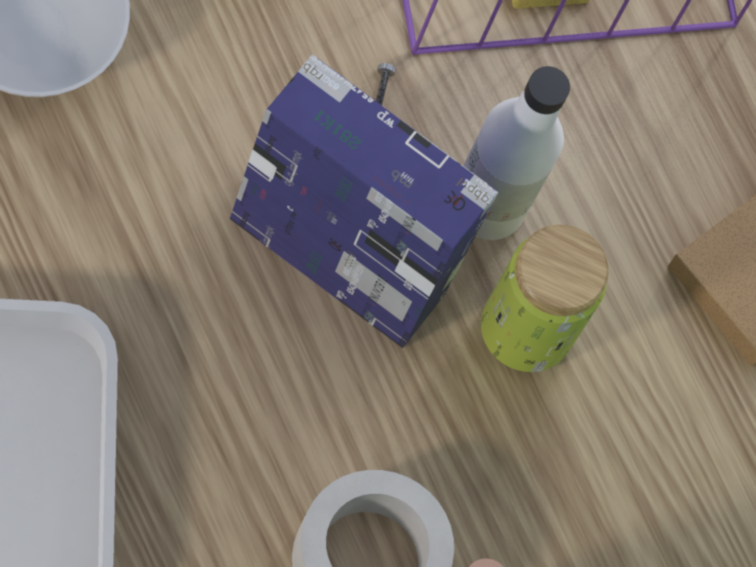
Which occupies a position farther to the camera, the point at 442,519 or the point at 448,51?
the point at 448,51

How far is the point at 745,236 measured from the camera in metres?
2.680

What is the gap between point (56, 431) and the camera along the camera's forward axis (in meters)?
2.567

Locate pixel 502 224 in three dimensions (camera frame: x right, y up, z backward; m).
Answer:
(0.094, 0.045, -2.645)

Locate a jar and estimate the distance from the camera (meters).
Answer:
(545, 298), 2.518 meters

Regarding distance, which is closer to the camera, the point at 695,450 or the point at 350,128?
the point at 350,128

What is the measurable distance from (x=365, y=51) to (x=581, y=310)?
31.5 centimetres

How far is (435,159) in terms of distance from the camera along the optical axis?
96.70 inches

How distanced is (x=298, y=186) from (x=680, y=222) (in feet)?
1.139

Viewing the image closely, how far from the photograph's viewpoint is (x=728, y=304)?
8.721ft

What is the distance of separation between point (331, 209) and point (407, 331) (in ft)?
0.447

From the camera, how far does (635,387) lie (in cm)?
265.4

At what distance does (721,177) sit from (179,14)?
439 mm

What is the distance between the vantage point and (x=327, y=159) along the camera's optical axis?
2449mm

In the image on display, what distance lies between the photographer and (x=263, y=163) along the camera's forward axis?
2525mm

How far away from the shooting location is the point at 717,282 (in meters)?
2.663

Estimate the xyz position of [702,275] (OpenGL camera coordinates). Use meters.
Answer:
(0.246, 0.006, -2.663)

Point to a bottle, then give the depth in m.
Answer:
[519, 150], 2.530 m
